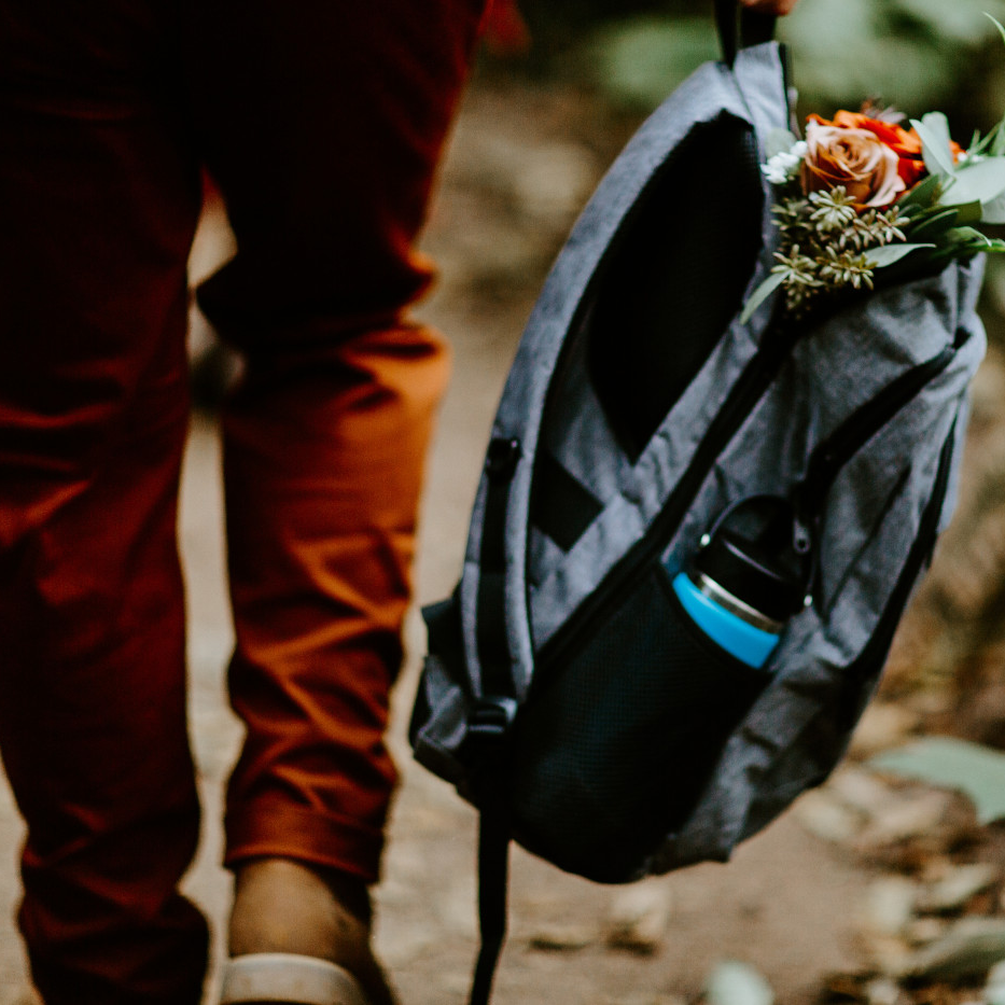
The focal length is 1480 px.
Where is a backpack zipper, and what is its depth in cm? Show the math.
Location: (675, 497)
Endpoints: (540, 678), (796, 327)
Apparent span = √((796 - 540)² + (678 - 327)²) = 434 px
Physical span ≈ 26.6 cm
Distance from the camera = focal length × physical span / apparent span = 1480 × 26.6 / 434 = 90.7 cm
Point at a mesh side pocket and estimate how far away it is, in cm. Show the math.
Location: (626, 737)
Endpoints: (556, 864), (688, 619)
Apparent span = √((688 - 556)² + (864 - 619)²) = 278 px
Physical span ≈ 17.0 cm
Distance from the camera = focal length × physical span / apparent span = 1480 × 17.0 / 278 = 90.5 cm
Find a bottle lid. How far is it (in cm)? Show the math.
Location: (751, 575)
Endpoints: (706, 545), (799, 610)
Apparent span = √((799 - 706)² + (610 - 545)²) = 113 px
Physical span ≈ 6.9 cm
Distance from the camera = focal length × physical span / apparent span = 1480 × 6.9 / 113 = 90.4 cm
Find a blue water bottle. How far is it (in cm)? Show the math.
Location: (739, 597)
Endpoints: (703, 544), (775, 646)
Apparent span = √((775 - 703)² + (646 - 544)²) = 125 px
Physical span ≈ 7.5 cm
Distance from the camera = focal length × physical span / apparent span = 1480 × 7.5 / 125 = 88.8 cm
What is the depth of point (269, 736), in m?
0.972
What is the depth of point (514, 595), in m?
0.911
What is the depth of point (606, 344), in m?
0.954
